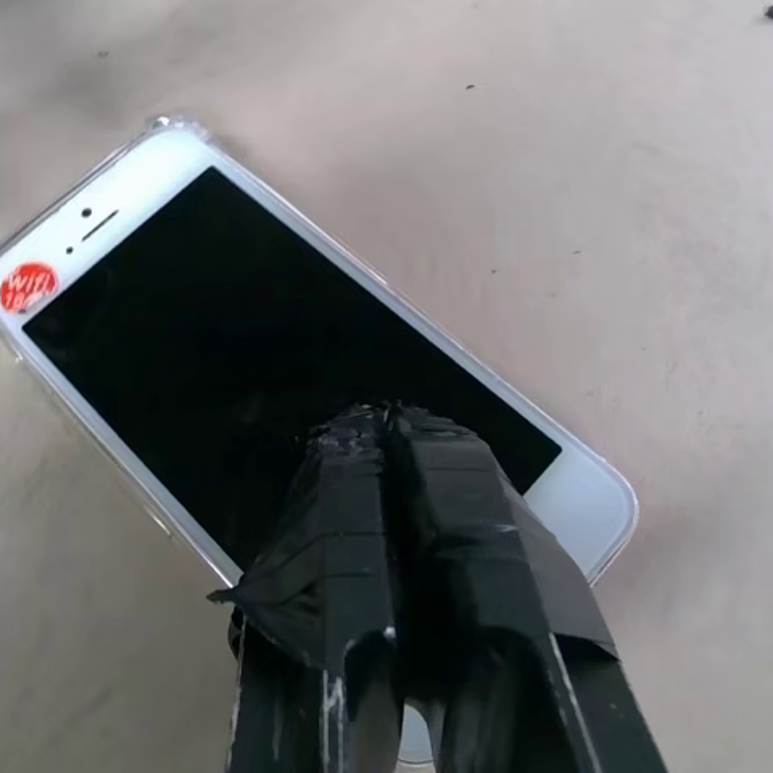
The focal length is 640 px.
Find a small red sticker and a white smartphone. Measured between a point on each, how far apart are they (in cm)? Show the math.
Small red sticker: at (29, 285), depth ≈ 12.1 cm
White smartphone: at (290, 395), depth ≈ 11.2 cm
Offset across the image ≈ 5.5 cm
Depth offset = 12.1 - 11.2 = 0.9 cm
Straight-line distance = sqrt(offset across the image^2 + depth offset^2) = sqrt(5.5^2 + 0.9^2) = 5.6 cm
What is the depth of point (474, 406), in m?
0.109
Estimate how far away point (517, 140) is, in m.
0.125
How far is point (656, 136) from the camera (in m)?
0.124
